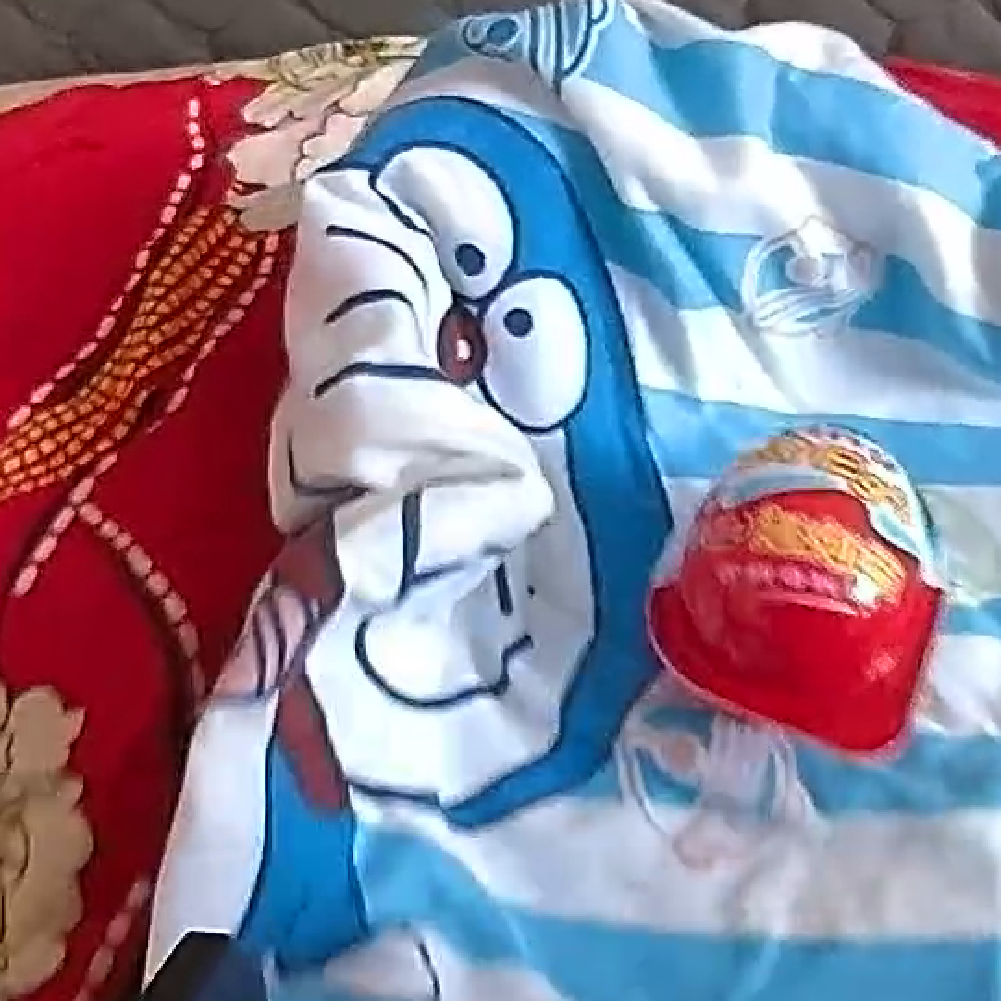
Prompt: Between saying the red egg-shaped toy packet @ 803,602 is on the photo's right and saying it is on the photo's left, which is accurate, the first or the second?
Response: the first

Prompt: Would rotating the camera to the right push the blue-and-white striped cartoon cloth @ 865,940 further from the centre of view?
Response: no

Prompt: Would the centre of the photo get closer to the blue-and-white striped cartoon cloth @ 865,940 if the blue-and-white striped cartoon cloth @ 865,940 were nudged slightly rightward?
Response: no

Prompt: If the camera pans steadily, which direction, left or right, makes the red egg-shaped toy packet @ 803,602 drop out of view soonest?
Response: left

